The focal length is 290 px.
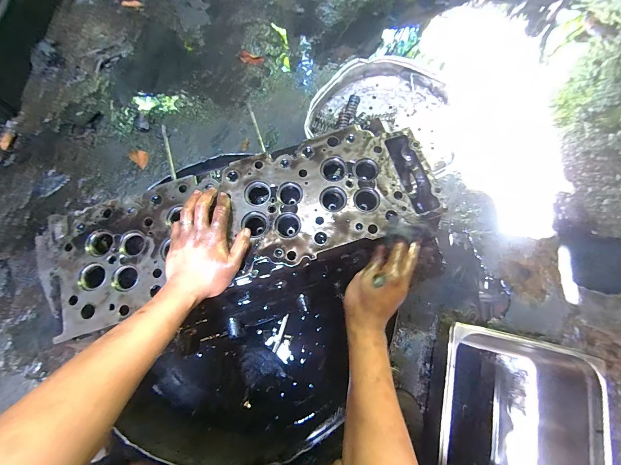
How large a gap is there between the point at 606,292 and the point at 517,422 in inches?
15.17

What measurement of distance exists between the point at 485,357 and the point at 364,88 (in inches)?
30.41

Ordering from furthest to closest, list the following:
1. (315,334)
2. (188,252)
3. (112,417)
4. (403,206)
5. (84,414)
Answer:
(315,334) → (403,206) → (188,252) → (112,417) → (84,414)

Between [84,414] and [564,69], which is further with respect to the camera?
[564,69]

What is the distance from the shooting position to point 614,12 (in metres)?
0.949

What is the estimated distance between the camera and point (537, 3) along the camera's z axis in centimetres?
98.5

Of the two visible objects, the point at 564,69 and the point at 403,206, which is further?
the point at 564,69

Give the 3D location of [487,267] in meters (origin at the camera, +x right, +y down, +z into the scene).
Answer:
(0.441, 0.086, 0.713)

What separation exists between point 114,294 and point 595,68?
137.9 cm

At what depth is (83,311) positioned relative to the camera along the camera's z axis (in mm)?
419

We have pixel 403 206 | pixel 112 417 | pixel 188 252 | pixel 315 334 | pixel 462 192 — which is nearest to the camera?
pixel 112 417

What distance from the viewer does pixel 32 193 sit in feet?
2.591

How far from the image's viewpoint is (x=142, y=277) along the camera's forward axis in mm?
429

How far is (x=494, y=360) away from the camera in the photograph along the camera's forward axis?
2.118 feet

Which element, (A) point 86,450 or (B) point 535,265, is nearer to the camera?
(A) point 86,450

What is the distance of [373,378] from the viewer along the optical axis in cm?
33.5

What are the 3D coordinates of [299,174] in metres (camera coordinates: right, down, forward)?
(-0.017, -0.092, 0.453)

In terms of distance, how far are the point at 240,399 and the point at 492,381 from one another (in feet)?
1.829

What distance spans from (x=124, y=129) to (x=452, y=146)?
932 mm

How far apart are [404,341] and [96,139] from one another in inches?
39.60

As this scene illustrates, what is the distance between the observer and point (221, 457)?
0.530 metres

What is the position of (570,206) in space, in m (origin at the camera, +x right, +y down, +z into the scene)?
(0.683, -0.069, 0.752)

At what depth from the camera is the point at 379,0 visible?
0.977 m
